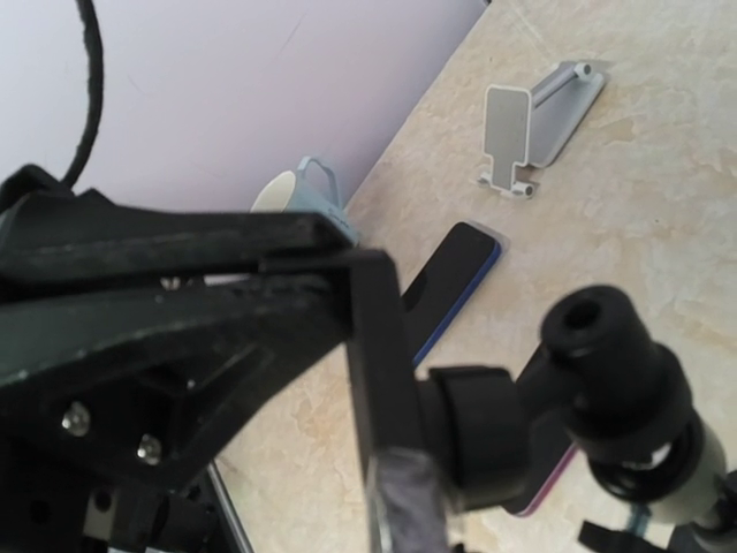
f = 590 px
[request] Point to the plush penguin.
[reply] The camera can't see the plush penguin from here.
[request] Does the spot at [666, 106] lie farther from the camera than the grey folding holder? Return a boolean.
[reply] false
